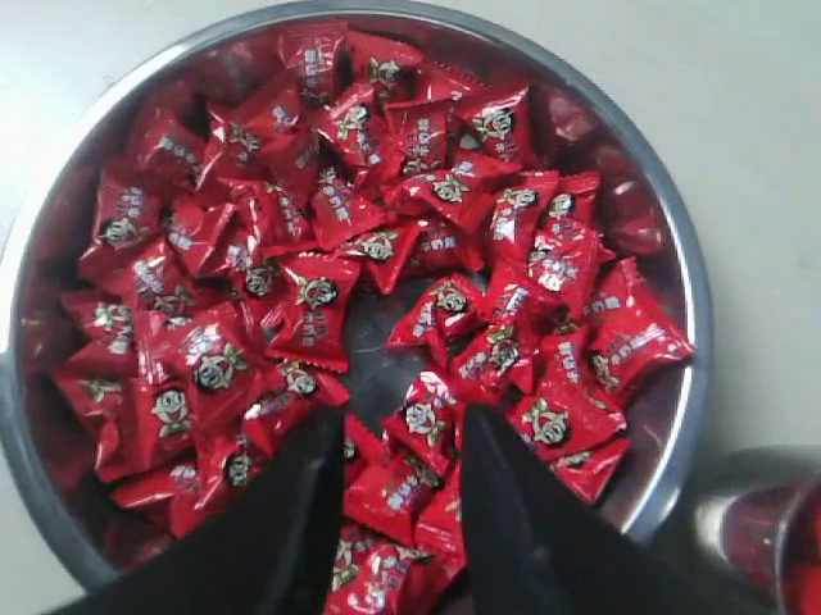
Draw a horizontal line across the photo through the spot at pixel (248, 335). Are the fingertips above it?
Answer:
no
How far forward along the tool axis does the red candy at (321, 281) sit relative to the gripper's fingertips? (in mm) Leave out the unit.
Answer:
111
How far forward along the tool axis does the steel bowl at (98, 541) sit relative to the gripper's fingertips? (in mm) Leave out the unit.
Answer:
46
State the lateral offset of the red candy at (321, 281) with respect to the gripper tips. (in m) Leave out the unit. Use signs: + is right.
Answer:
-0.03
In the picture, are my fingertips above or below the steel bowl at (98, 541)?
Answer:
above
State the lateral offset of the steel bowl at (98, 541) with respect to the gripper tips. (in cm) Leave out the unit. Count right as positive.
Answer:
-9
